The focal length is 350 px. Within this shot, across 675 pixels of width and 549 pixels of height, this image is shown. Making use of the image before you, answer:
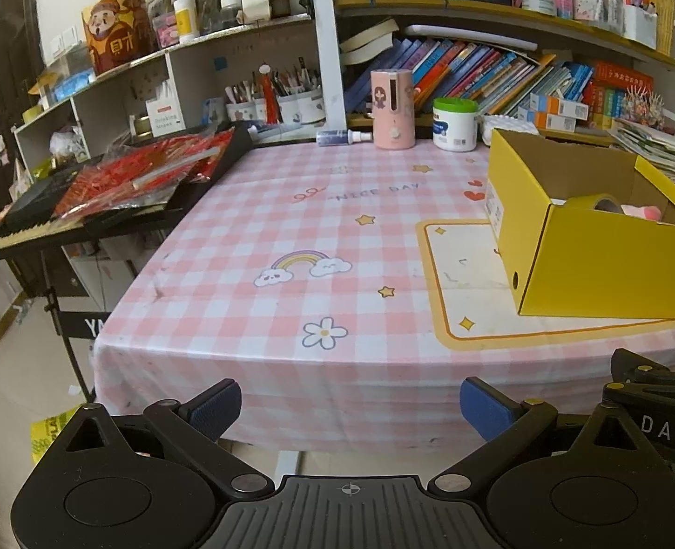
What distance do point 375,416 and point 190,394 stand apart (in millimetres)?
201

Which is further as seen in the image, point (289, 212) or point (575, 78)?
point (575, 78)

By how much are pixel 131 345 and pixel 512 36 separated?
996 mm

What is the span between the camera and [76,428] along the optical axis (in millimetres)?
67

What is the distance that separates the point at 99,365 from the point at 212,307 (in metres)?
0.174

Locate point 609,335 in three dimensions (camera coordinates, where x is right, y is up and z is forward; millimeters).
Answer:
(265, -55, 260)

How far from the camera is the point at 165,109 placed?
2.697 feet

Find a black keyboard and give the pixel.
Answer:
(41, 206)

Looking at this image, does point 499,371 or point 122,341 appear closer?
point 499,371

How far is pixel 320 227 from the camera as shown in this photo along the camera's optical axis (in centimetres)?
45.7

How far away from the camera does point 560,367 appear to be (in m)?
0.258

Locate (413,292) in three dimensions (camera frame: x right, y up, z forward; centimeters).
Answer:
(7.5, -1.8, 34.0)

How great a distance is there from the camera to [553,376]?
0.264 metres

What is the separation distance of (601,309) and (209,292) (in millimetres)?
414

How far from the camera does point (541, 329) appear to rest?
0.281 m

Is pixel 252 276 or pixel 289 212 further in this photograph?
pixel 289 212

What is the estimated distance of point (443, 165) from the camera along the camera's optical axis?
1.963ft

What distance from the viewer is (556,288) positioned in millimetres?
263
